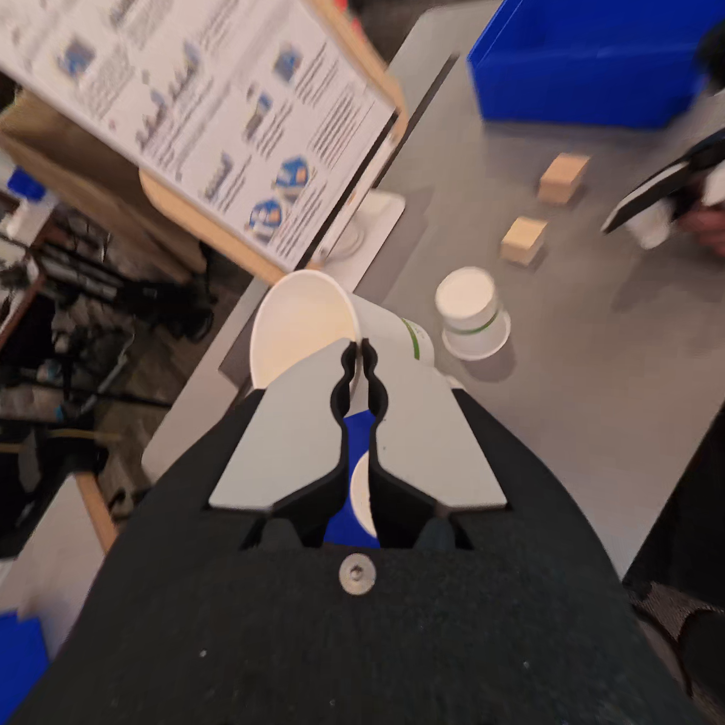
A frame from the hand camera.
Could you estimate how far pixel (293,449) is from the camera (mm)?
75 mm
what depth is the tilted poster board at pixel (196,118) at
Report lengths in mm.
352 mm
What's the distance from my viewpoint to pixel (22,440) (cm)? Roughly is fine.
109 cm
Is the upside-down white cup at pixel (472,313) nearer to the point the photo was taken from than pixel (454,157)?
yes
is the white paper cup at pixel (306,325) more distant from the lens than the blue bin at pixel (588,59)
no
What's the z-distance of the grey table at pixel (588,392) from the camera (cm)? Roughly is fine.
36 cm
